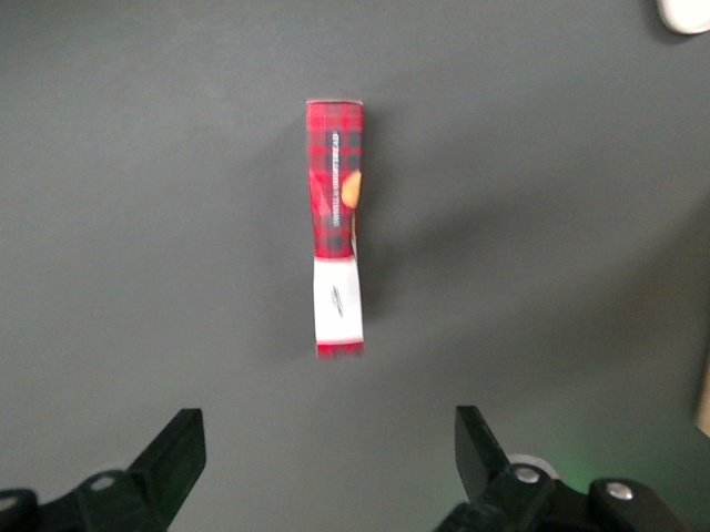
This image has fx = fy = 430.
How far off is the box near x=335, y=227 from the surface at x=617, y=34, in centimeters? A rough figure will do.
They're about 33 cm apart.
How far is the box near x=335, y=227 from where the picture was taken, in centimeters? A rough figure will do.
The depth is 34 cm.
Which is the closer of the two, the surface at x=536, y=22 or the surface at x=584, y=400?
The surface at x=536, y=22 is nearer the lens.
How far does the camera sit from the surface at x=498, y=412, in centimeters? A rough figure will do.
Its depth is about 54 cm.
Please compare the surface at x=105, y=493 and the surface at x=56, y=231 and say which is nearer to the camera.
The surface at x=105, y=493 is nearer.
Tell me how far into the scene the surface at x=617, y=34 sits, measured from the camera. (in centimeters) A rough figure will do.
It's about 40 cm away.
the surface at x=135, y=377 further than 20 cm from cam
yes
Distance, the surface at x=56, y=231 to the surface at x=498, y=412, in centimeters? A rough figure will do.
I get 53 cm.
